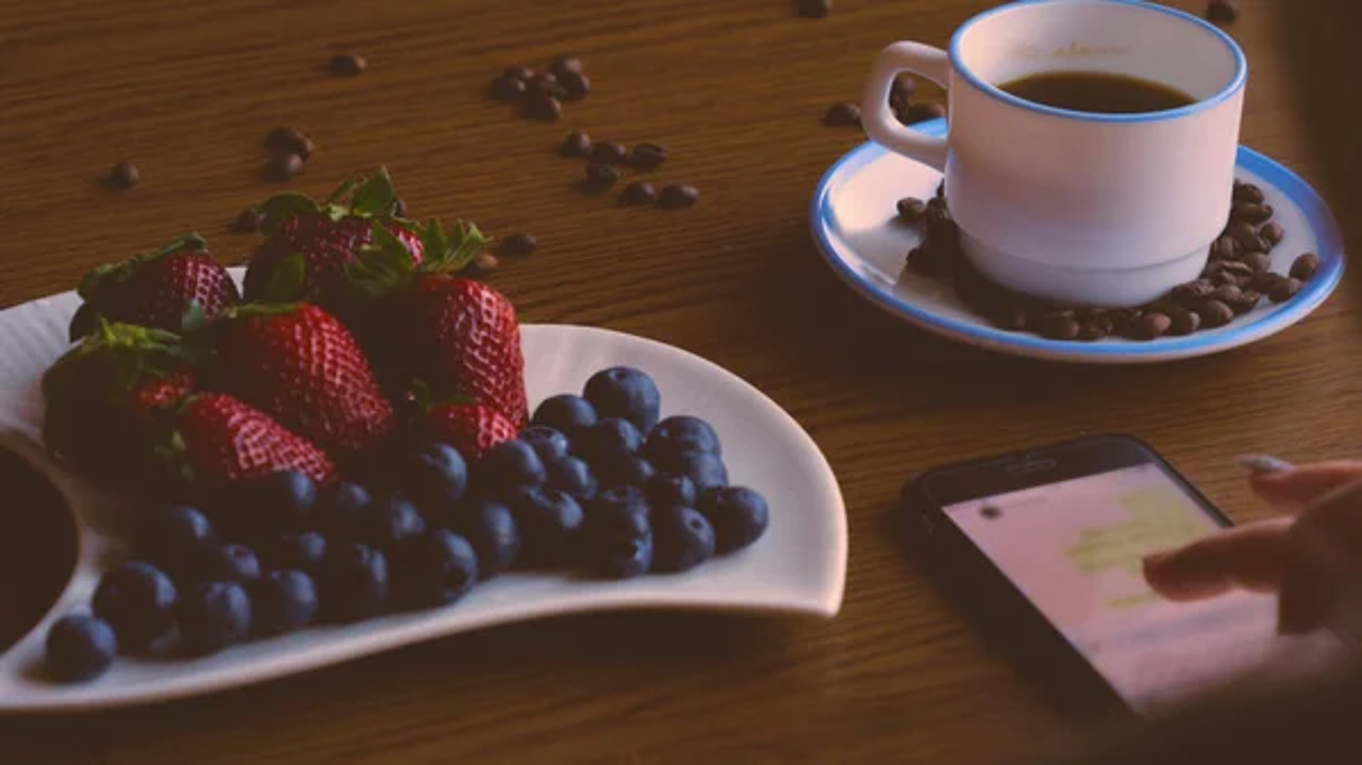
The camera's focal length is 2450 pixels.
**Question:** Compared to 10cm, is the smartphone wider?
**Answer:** no

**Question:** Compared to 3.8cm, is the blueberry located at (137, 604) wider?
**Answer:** no

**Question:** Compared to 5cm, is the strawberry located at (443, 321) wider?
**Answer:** no

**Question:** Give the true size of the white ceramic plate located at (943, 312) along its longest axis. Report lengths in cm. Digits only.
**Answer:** 15.1

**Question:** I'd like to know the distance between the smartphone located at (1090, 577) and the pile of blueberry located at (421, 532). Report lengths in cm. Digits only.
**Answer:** 14.9

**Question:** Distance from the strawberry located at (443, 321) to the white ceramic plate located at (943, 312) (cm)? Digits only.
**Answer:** 15.6

